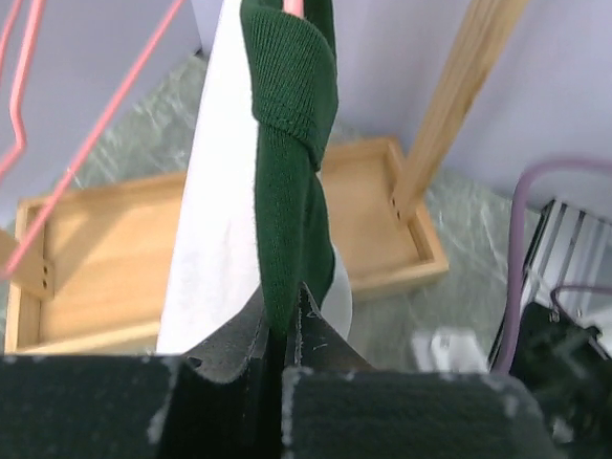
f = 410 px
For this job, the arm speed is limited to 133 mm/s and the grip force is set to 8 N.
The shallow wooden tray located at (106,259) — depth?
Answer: The distance from the camera to the shallow wooden tray located at (106,259) is 59.1cm.
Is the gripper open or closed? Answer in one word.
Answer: Closed
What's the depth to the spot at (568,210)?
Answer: The z-distance from the camera to the spot at (568,210) is 65.8cm.
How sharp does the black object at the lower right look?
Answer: It looks blurry, with soft edges and little clear detail.
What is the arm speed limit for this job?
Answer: The arm speed limit is 133 mm/s.
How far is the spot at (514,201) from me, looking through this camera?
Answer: The spot at (514,201) is at a depth of 66.7cm.
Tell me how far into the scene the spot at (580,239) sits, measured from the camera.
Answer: From the viewpoint of this photo, the spot at (580,239) is 63.3cm away.
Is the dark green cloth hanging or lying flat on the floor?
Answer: Hanging
